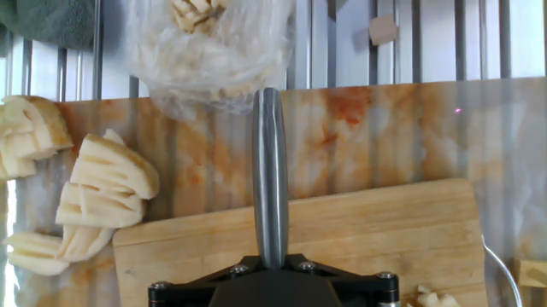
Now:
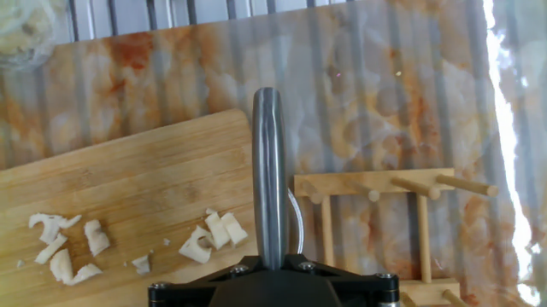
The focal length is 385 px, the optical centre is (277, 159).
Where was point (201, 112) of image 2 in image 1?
[414, 176]
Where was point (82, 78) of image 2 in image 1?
[293, 127]
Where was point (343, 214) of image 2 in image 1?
out of view
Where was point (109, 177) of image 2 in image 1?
[316, 235]
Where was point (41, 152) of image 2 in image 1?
[242, 198]
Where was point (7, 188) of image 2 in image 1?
[209, 232]
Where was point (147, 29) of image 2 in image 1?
[366, 83]
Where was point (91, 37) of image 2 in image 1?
[306, 87]
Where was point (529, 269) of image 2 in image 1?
out of view
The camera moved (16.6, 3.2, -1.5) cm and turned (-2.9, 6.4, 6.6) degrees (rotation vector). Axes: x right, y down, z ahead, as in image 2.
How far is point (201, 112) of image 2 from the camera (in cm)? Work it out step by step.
Same point in image 1: (414, 176)
Lens distortion: small
Corrected for the turn = (414, 176) rotated by (2.9, -6.4, -6.6) degrees = (367, 143)
Parallax in x = 367 − 201 = 166 px
Pixels from centre = 367 − 277 = 90 px
Depth = (focal length × move right − pixels from centre × move ahead) / parallax = (385 × 16.6 − 90 × (-1.5)) / 166 = (6391 − (-135)) / 166 = 6526 / 166 = 39.3 cm
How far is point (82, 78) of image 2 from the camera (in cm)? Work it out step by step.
Same point in image 1: (293, 127)
Lens distortion: small
Corrected for the turn = (293, 127) rotated by (2.9, -6.4, -6.6) degrees = (245, 108)
Parallax in x = 245 − 82 = 163 px
Pixels from centre = 245 − 277 = -32 px
Depth = (focal length × move right − pixels from centre × move ahead) / parallax = (385 × 16.6 − (-32) × (-1.5)) / 163 = (6391 − 48) / 163 = 6343 / 163 = 38.9 cm
